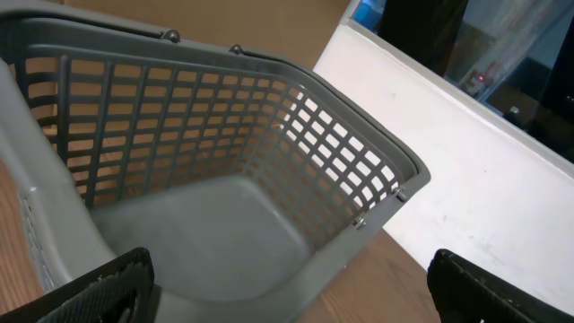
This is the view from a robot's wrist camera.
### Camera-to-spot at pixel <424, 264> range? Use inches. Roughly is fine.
That's 28 inches.

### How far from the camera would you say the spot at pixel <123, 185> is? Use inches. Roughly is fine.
I'd estimate 16 inches.

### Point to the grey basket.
<377, 152>

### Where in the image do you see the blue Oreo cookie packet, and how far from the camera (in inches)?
I can't spot any blue Oreo cookie packet.

